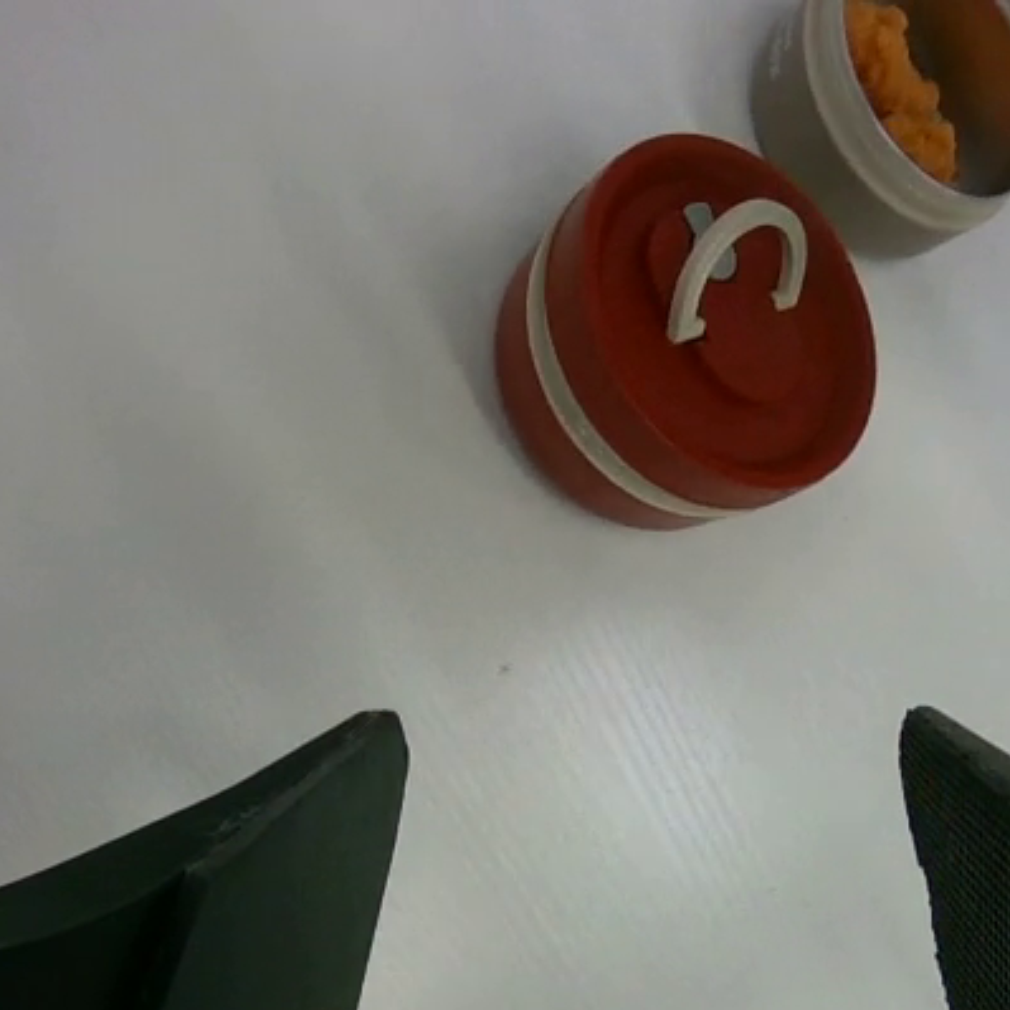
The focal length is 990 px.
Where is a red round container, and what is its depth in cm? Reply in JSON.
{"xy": [684, 330], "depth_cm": 28.9}
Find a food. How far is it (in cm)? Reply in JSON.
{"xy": [904, 99], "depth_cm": 40.7}
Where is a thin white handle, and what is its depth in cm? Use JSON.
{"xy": [763, 213], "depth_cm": 28.7}
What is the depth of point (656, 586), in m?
0.35
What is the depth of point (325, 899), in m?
0.12
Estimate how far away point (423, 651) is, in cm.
30.9
